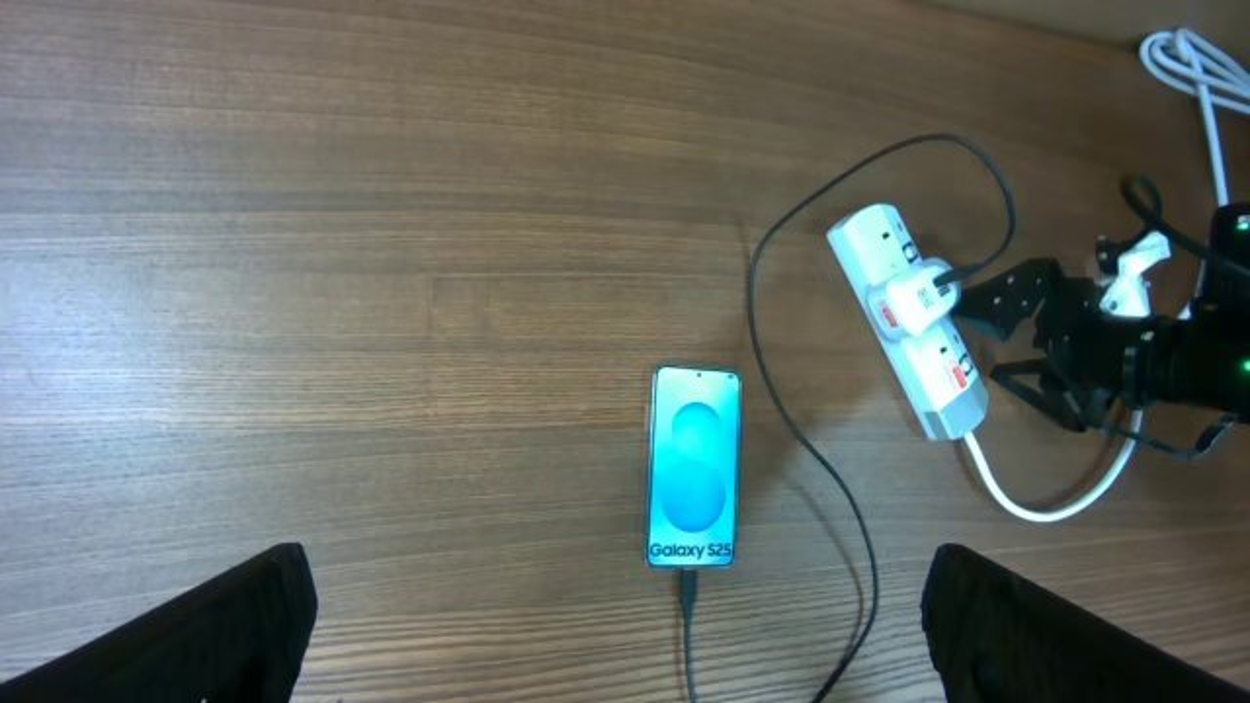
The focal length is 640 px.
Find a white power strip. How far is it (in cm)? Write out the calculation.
Location: (870, 241)
Edge pixels: (865, 208), (975, 426)
Apparent size = √((975 − 865)² + (426 − 208)²) = 244 px
Actual size ≈ 20.6 cm
Depth = focal length × actual size ÷ apparent size = 640 × 20.6 ÷ 244 = 54.0 cm
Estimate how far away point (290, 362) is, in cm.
40.4
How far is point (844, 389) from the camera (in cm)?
52.6
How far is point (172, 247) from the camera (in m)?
0.392
